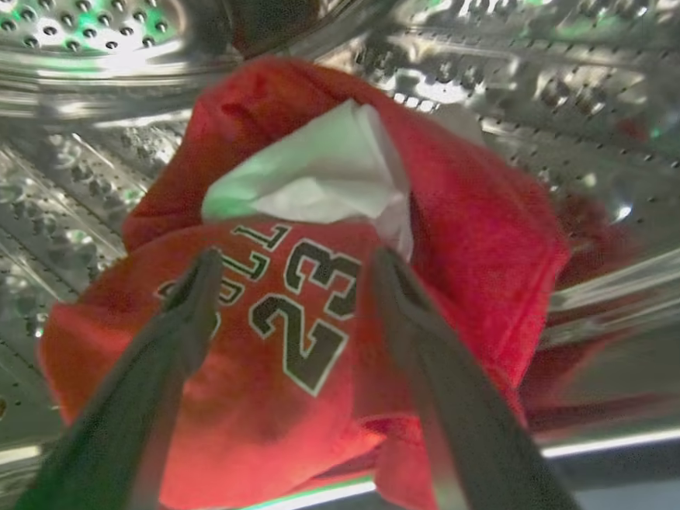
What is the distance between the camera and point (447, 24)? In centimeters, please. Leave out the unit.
27.7
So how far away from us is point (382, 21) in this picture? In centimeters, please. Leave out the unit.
28.6
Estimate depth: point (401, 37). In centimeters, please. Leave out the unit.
28.7
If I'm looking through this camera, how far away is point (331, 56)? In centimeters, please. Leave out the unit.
29.8
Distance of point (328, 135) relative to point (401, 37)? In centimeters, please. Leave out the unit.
20.4
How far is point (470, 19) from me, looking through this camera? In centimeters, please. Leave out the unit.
27.0
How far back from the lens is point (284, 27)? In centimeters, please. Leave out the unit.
29.1
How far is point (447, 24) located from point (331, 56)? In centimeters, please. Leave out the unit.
8.8
